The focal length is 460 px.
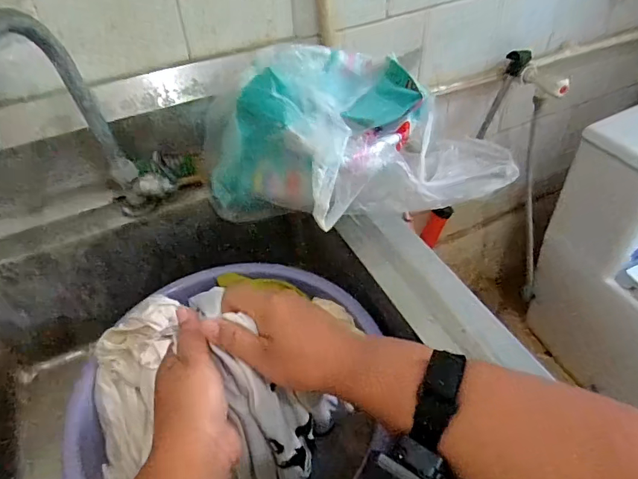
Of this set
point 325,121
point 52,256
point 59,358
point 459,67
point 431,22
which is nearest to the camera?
point 325,121

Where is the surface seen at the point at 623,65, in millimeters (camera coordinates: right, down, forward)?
(653, -373, 975)

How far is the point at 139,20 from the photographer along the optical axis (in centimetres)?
54.7

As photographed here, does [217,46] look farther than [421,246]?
Yes

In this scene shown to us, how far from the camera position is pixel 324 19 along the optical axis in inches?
25.10

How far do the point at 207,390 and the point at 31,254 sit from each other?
1.148 ft

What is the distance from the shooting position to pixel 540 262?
43.72 inches

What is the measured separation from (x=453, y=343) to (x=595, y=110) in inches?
35.81

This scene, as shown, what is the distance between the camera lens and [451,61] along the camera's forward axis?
31.46 inches

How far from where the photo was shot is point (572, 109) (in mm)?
1043

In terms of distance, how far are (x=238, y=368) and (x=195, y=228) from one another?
302 mm

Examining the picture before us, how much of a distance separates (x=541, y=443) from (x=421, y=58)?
64.5 centimetres

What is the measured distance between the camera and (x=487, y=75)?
0.831 meters

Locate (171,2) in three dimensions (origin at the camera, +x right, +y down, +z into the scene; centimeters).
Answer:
(-18.0, -28.8, 55.5)

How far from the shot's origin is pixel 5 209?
0.560 metres

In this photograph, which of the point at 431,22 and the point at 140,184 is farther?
the point at 431,22

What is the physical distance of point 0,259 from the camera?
0.534 metres

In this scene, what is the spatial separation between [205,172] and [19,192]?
0.738 feet

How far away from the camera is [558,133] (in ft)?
3.550

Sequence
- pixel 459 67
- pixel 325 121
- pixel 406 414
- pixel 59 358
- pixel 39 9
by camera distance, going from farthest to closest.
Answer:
pixel 459 67 → pixel 59 358 → pixel 39 9 → pixel 325 121 → pixel 406 414

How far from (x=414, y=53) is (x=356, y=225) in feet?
1.267

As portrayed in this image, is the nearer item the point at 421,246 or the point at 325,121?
the point at 325,121

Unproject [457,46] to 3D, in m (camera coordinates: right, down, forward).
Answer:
(0.239, -0.332, 0.785)
